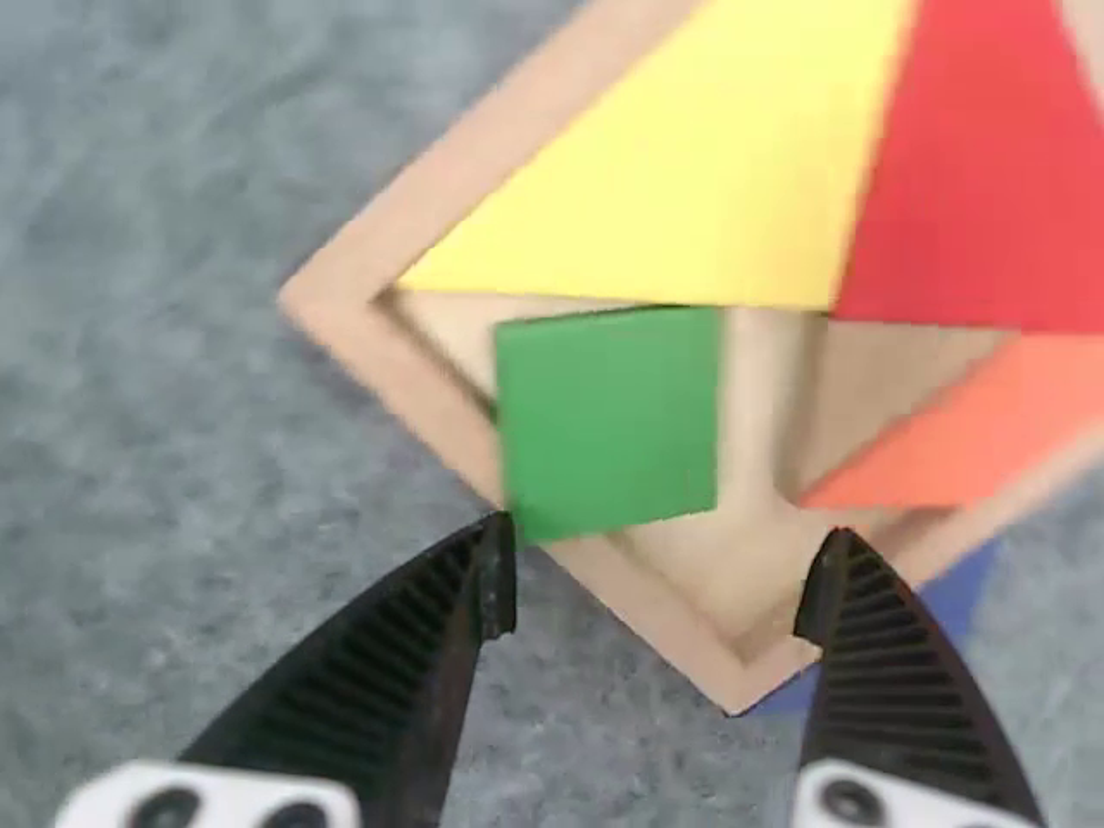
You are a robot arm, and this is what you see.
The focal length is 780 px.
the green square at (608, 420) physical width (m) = 0.037
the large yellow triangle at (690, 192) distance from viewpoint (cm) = 11.7
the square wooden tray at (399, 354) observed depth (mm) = 124
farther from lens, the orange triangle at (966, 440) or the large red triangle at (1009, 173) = orange triangle
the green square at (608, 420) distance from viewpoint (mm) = 130
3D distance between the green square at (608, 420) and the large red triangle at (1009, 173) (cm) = 7.4
